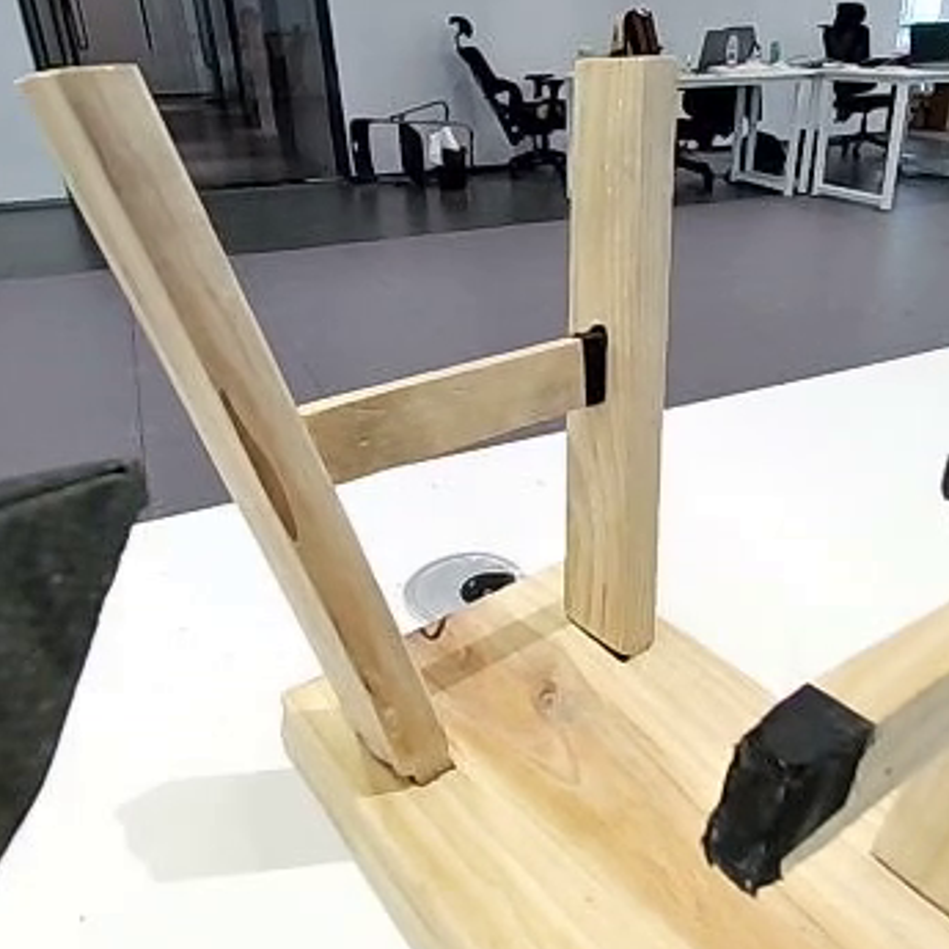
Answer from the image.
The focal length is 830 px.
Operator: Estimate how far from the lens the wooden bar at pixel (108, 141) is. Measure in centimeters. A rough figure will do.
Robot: ~18 centimeters
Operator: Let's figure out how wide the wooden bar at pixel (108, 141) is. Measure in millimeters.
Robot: ~26 millimeters
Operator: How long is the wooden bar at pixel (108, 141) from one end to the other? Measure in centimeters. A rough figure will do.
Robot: ~21 centimeters
